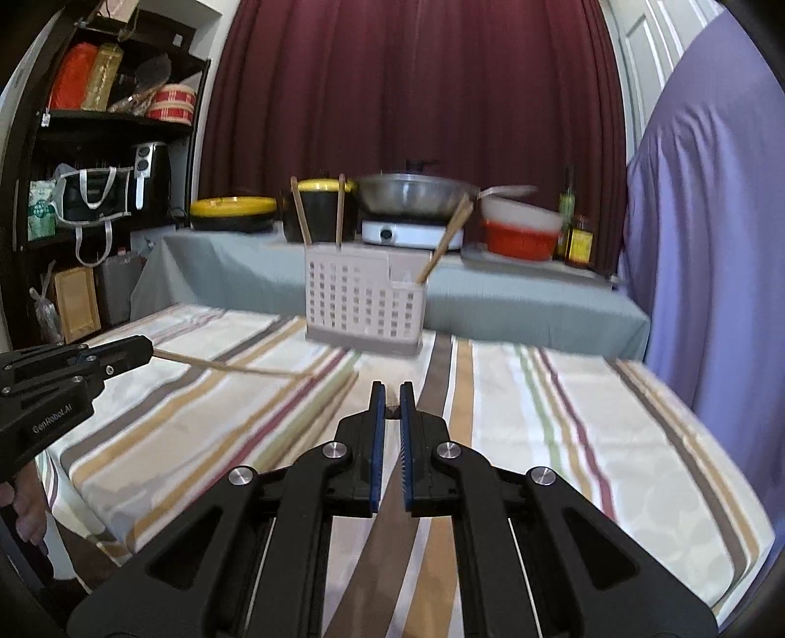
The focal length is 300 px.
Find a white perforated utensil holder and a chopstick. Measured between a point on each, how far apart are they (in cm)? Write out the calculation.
White perforated utensil holder: pixel (363, 298), depth ≈ 42.7 cm
Chopstick: pixel (295, 189), depth ≈ 38.9 cm
Difference in the image plane ≈ 18.3 cm
Depth difference = 42.7 − 38.9 = 3.8 cm
Total distance = √(difference in the image plane² + depth difference²) = √(18.3² + 3.8²) = 18.7 cm
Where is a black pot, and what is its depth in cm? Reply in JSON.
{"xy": [320, 193], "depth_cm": 70.9}
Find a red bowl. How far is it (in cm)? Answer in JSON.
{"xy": [503, 240], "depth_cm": 64.4}
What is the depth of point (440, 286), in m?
0.572
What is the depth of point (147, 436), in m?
0.205
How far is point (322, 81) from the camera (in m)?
0.957
